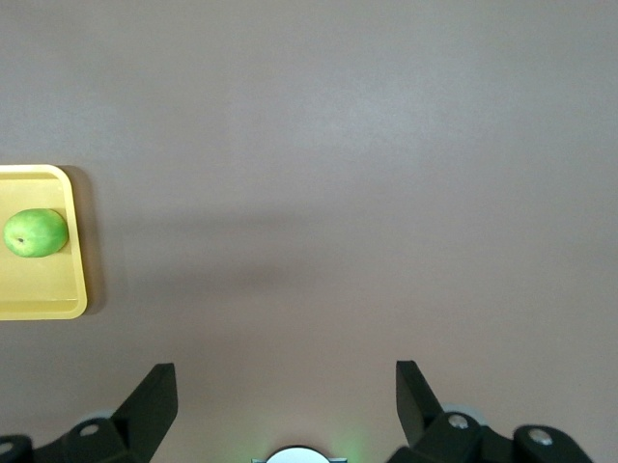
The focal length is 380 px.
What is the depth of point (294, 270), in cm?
65.3
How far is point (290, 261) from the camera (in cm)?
64.9
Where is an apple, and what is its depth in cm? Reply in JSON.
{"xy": [35, 231], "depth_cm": 57.2}
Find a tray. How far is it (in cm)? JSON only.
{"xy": [42, 288], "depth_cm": 66.0}
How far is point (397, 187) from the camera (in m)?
0.623
